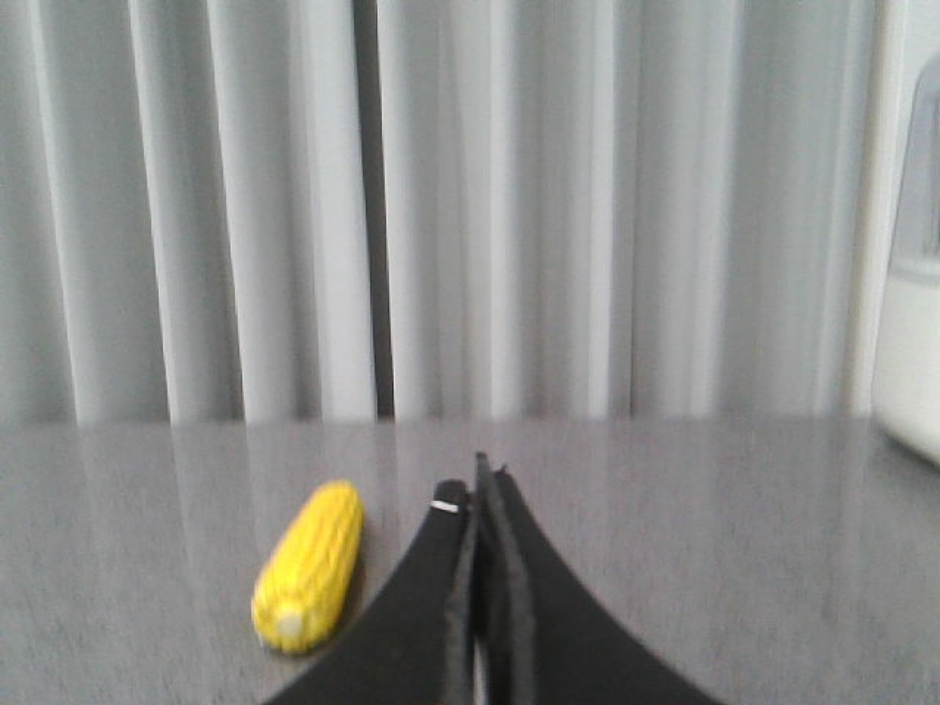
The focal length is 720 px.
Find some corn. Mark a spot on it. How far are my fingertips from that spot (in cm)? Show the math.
Where the fingertips would meet: at (483, 533), depth ≈ 11.7 cm
Corn: at (301, 583), depth ≈ 40.7 cm
Ahead = object depth - fingertip depth = 40.7 - 11.7 = 29.0 cm
Right of the fingertips ≈ -9.4 cm
Down from the fingertips ≈ 10.7 cm
Total distance = sqrt(ahead^2 + right^2 + down^2) = sqrt(29.0^2 + (-9.4)^2 + 10.7^2) = 32.3 cm
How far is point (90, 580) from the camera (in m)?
0.495
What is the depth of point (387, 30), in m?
0.737
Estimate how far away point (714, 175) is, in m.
0.762
